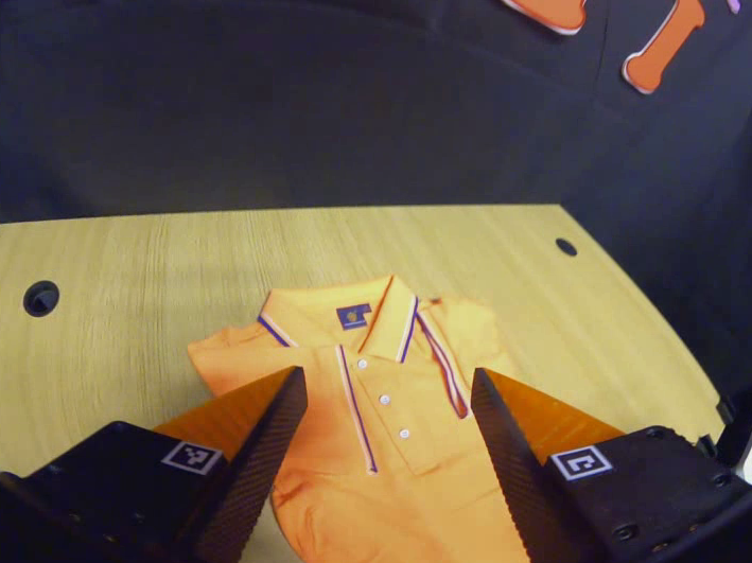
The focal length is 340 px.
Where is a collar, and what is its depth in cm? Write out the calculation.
Position in the image: (355, 315)
Opposite edges: (266, 299), (413, 320)
Apparent span = √((413 - 266)² + (320 - 299)²) = 148 px
Real span ≈ 15.4 cm
Depth = focal length · real span / apparent span = 340 · 15.4 / 148 = 35.4 cm
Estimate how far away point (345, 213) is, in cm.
48.5
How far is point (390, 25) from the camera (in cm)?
28.4
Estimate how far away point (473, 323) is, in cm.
35.7
